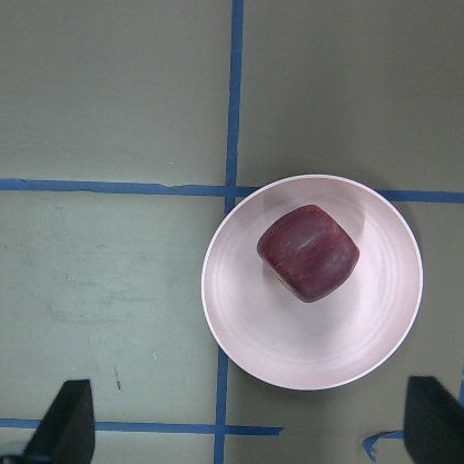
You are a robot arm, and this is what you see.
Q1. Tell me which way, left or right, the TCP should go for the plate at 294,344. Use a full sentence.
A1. To grasp the plate at 294,344, the jaws have to slide right.

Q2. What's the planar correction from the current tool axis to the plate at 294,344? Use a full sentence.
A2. Aligning the claw with the plate at 294,344 in the gripper's frame takes 0.061 metres right and 0.106 metres down.

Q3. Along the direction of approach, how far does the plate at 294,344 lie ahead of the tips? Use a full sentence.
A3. The plate at 294,344 lies ahead of the gripper tips, along the gripper axis, by 0.325 metres.

